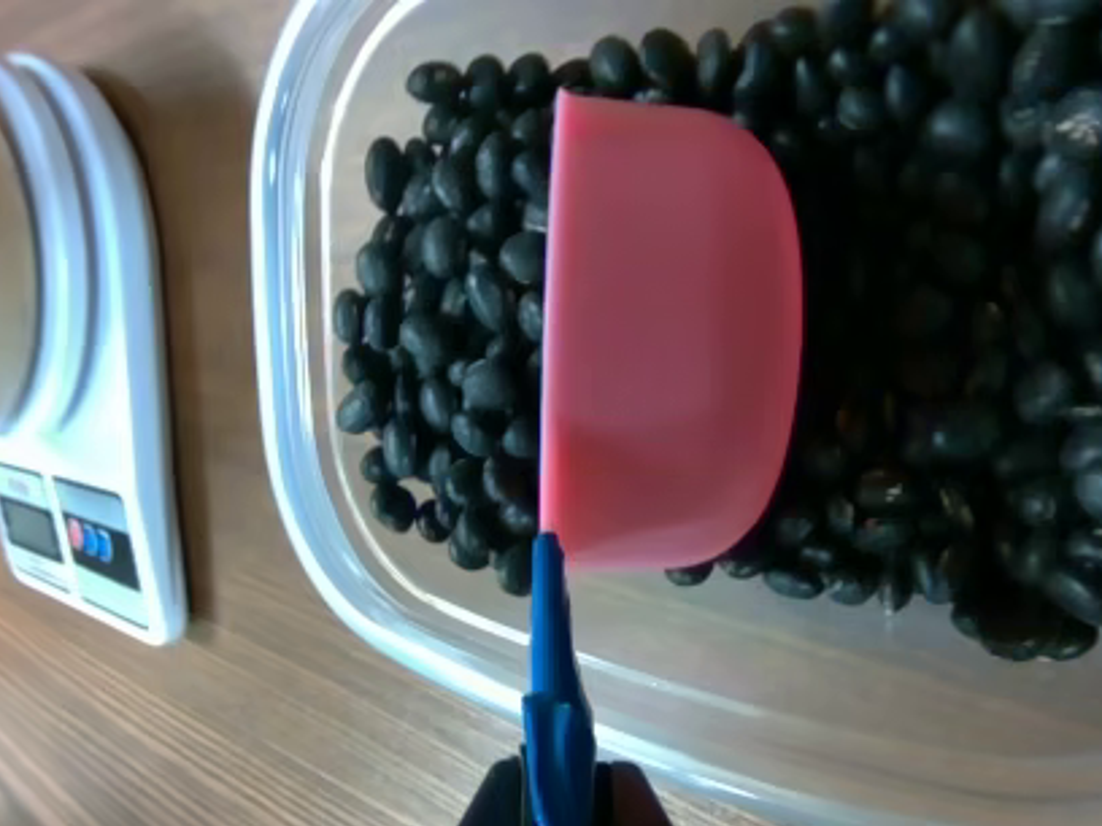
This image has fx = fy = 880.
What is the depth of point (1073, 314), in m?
0.105
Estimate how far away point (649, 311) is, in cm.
11.7
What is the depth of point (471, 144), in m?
0.143
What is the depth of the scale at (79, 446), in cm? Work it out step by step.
Real size ~ 21.4 cm
Edge pixels: (43, 59), (90, 613)
Size in the image = sqrt((90 - 43)**2 + (613 - 59)**2) = 556 px
Depth = focal length * real size / size in the image = 880 * 21.4 / 556 = 33.9 cm
